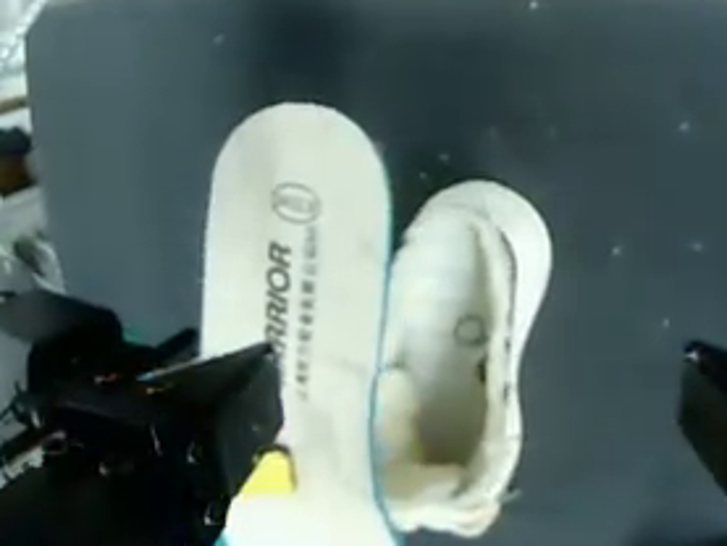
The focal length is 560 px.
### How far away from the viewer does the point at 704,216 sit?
24.6 cm.

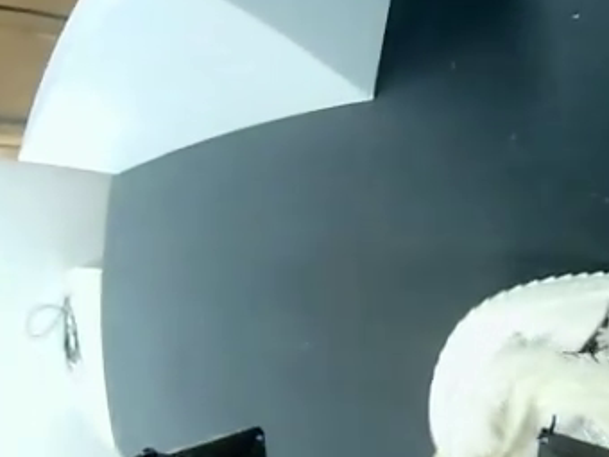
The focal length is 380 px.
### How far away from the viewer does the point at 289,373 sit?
21.6 cm.

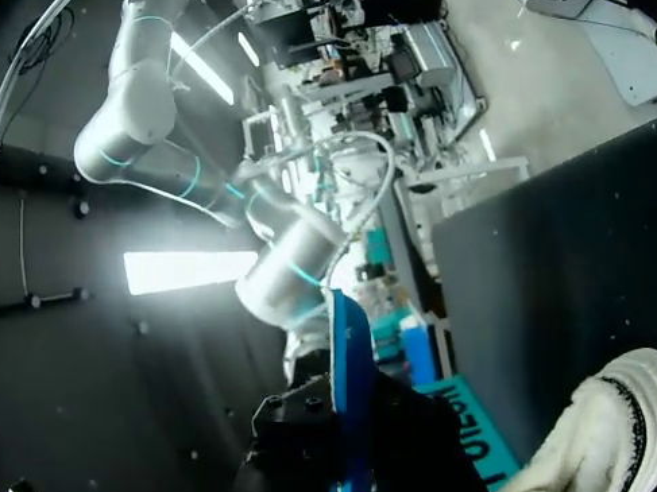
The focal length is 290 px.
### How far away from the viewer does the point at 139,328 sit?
223.8 cm.

